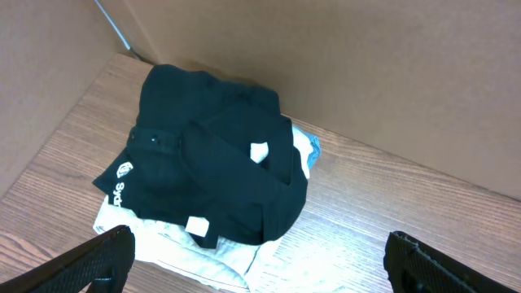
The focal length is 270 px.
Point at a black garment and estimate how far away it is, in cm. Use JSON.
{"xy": [194, 177], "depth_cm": 32.1}
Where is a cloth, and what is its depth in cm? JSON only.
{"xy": [226, 268], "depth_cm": 36.3}
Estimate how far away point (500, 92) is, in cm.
27.8
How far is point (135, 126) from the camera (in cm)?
36.1
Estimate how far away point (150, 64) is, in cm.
55.7
